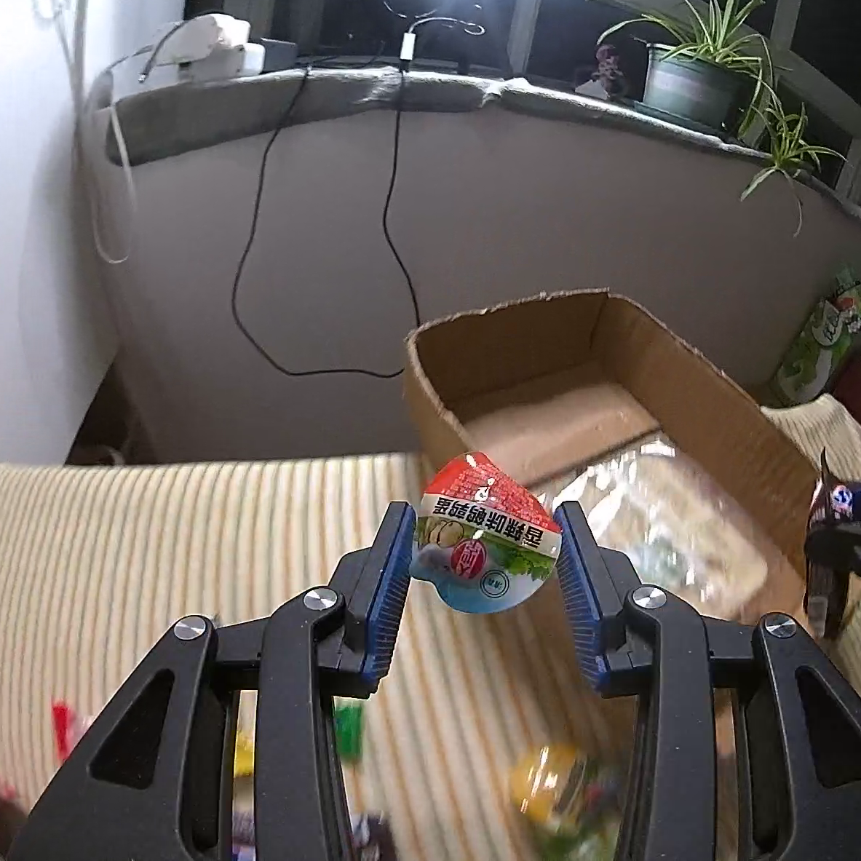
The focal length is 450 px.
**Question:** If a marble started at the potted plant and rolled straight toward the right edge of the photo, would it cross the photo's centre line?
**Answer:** No

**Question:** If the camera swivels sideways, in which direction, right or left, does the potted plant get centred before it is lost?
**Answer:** Right

